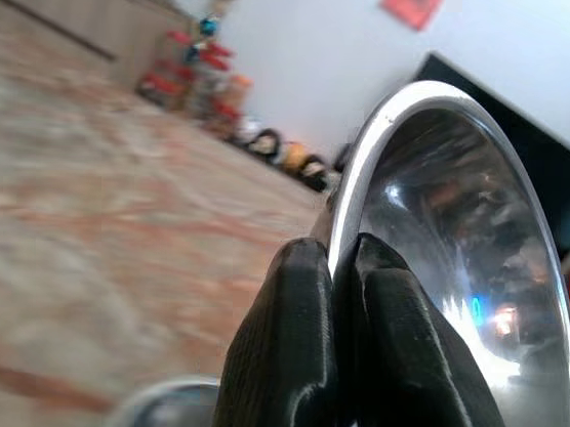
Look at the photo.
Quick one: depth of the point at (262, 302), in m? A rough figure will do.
Roughly 0.07 meters

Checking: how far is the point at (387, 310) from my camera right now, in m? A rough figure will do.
Roughly 0.06 meters

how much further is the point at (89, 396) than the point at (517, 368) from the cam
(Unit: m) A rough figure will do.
Roughly 0.07 meters

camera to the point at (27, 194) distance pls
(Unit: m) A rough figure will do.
Roughly 0.40 meters

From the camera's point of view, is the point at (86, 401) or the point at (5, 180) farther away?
The point at (5, 180)

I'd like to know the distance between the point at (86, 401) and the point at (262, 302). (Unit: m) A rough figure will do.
Roughly 0.24 meters

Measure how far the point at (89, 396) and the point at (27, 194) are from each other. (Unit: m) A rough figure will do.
Roughly 0.23 meters

